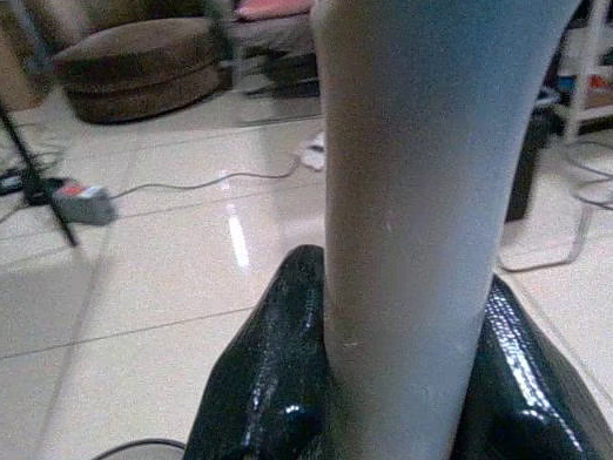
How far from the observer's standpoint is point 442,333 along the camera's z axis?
56 mm

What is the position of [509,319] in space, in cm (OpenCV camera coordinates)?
(2.8, 1.2, 6.4)

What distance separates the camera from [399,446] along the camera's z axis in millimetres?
65

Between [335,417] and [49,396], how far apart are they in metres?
1.082

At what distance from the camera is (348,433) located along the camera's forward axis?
0.220 ft

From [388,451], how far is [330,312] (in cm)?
2.2

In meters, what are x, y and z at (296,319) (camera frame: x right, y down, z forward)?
(-0.001, 0.012, 0.065)

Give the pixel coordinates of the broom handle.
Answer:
(423, 190)

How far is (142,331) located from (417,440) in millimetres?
1098

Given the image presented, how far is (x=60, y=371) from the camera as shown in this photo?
1.018 m

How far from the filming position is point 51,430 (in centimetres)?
92.0

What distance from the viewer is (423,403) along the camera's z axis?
0.199 ft

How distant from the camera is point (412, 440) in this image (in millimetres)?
64

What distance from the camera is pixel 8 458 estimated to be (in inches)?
35.02
